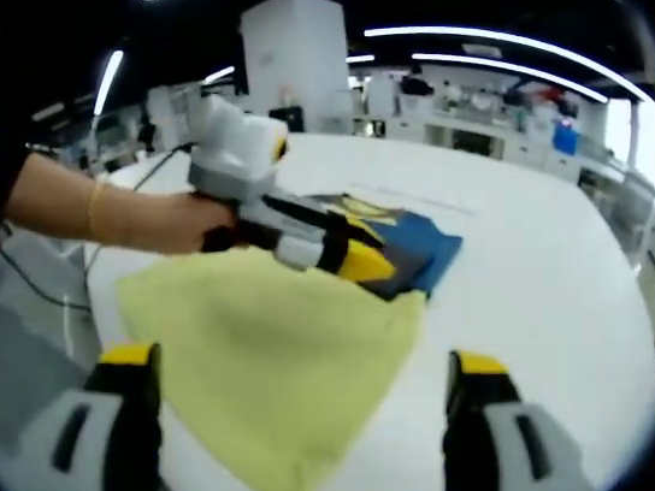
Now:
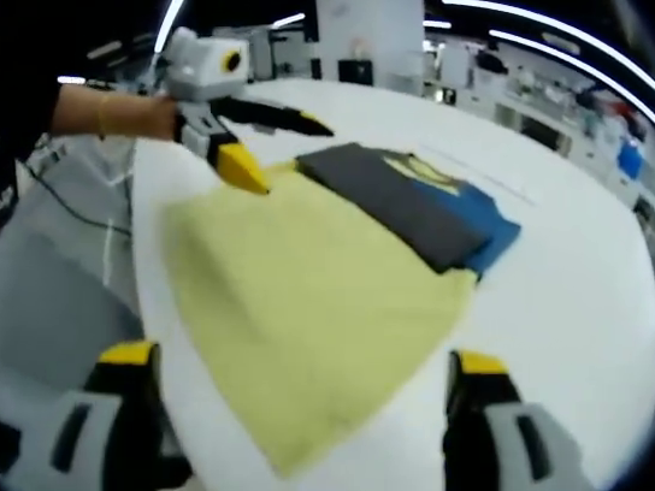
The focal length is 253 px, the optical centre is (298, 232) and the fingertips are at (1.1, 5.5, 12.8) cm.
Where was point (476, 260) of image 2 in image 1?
[421, 281]
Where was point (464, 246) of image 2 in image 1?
[408, 270]
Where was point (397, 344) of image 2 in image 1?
[361, 375]
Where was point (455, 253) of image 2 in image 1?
[401, 278]
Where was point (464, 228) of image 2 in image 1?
[405, 253]
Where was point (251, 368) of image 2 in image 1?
[227, 421]
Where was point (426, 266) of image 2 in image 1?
[375, 297]
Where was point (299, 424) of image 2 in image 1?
[285, 462]
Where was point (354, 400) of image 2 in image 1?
[332, 432]
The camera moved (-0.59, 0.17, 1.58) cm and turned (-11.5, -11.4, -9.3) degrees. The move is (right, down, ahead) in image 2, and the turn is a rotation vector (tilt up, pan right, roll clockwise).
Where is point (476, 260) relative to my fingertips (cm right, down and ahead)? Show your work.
Match in image 1: (421, 281)
Lens distortion: too large to triangulate
Estimated depth ≈ 22.3 cm
Right of the camera ≈ 19.2 cm
Down from the camera ≈ 3.1 cm
Offset = (right, down, depth) - fingertips = (19.2, 3.1, 22.3) - (1.1, 5.5, 12.8) = (18.1, -2.4, 9.5) cm
If I closed now, would that point be between the fingertips? no
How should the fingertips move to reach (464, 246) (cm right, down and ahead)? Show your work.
Match in image 1: (408, 270)
Lens distortion: too large to triangulate
Estimated depth ≈ 24.1 cm
Right of the camera ≈ 18.7 cm
Down from the camera ≈ 1.6 cm
Offset = (right, down, depth) - fingertips = (18.7, 1.6, 24.1) - (1.1, 5.5, 12.8) = (17.6, -3.9, 11.3) cm
If I closed now, would that point be between the fingertips? no
